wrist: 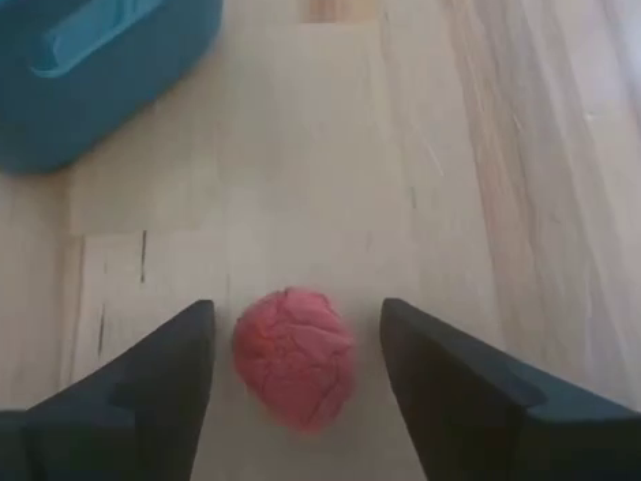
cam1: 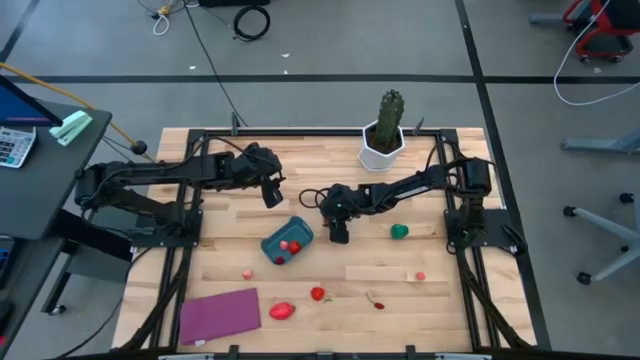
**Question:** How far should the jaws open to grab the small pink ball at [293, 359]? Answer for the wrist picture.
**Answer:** 2.5 cm

